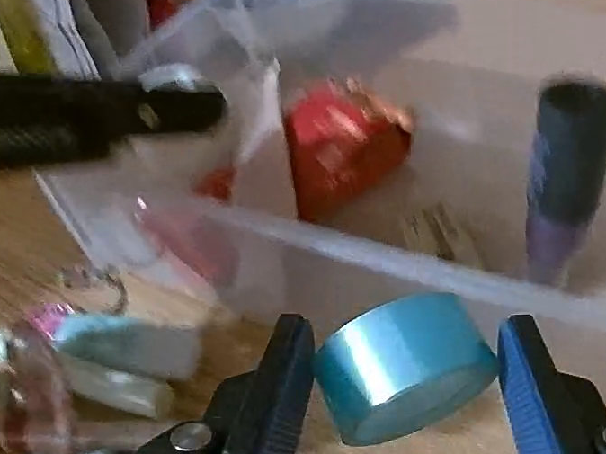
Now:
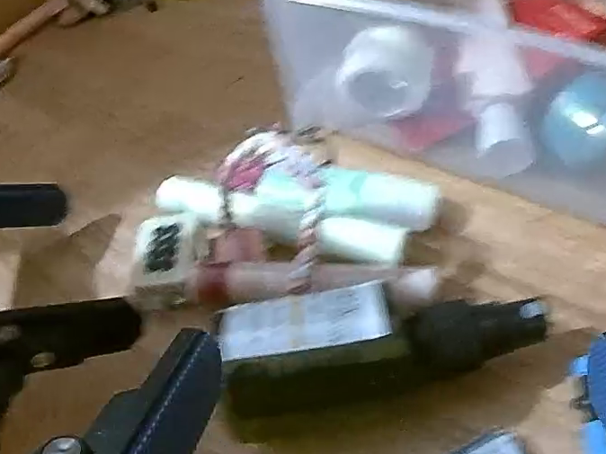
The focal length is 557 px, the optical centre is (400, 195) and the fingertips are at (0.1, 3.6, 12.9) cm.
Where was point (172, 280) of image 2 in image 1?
out of view
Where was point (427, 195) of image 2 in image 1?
[189, 345]
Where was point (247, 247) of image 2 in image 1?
[48, 400]
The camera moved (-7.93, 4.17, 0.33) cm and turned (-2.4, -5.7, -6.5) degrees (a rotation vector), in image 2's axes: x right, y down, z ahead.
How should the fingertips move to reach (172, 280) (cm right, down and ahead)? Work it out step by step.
Same point in image 1: out of view, so can't triangulate
Depth by eye ≈ 18.3 cm
Right of the camera ≈ -8.1 cm
Down from the camera ≈ 3.0 cm
Offset = (right, down, depth) - fingertips = (-8.1, 3.0, 18.3) - (0.1, 3.6, 12.9) = (-8.2, -0.6, 5.4) cm
Would closing now pinch that exact spot? no
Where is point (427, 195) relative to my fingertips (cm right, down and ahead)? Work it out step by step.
Same point in image 1: (189, 345)
Lens distortion: too large to triangulate
Depth by eye ≈ 20.9 cm
Right of the camera = (x - centre x) * depth / focal length = (427 - 400) * 20.9 / 557 = 1.0 cm
Down from the camera = (y - centre y) * depth / focal length = (195 - 195) * 20.9 / 557 = 0.0 cm
Offset = (right, down, depth) - fingertips = (1.0, 0.0, 20.9) - (0.1, 3.6, 12.9) = (0.9, -3.6, 8.0) cm
Would closing now pinch that exact spot? no
